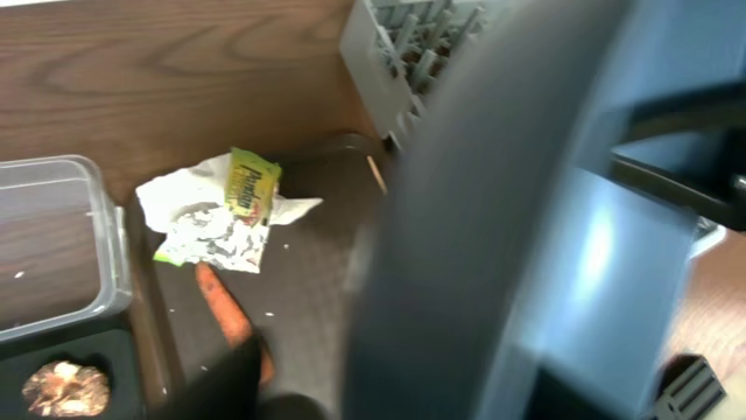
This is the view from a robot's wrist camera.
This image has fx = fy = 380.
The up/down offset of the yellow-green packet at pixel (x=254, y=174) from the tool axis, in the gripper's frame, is 60 mm down.
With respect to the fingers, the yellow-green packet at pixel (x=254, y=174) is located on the left.
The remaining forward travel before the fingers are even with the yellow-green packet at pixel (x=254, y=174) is 279 mm.
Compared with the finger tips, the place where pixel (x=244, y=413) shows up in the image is lower.
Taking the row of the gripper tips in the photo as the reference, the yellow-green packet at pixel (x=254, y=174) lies above it.
